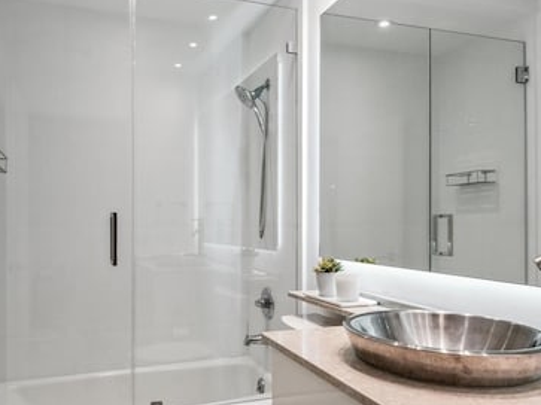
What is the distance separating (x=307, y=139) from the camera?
249cm

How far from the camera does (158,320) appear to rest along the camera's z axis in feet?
8.47

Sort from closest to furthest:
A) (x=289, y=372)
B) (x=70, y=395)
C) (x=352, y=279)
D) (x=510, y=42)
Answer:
(x=289, y=372), (x=510, y=42), (x=352, y=279), (x=70, y=395)

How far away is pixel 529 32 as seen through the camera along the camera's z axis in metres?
1.35

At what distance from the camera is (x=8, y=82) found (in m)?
2.36

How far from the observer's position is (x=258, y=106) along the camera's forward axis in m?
2.73

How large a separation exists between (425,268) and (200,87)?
5.44 feet

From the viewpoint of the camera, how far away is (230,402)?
8.07 feet

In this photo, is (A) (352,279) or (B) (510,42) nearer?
(B) (510,42)

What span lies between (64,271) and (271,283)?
1.15 metres

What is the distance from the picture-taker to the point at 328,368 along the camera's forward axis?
98cm

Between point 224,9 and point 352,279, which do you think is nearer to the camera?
point 352,279

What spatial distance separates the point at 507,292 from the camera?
136 centimetres

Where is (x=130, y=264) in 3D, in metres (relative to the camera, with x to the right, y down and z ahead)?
(-0.78, 0.35, 2.56)

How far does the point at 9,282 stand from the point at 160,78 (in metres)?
1.37

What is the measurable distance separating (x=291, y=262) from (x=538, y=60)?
1.52 metres

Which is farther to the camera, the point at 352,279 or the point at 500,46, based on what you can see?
the point at 352,279

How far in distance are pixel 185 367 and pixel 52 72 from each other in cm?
176

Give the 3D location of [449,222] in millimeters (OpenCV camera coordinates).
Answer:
(575, 69, 1598)

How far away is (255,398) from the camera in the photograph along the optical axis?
2479mm

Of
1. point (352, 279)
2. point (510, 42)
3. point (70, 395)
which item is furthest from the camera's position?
point (70, 395)

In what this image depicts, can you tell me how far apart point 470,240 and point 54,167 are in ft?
6.83

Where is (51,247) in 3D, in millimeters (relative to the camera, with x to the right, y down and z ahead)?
(-1203, 250, 2500)
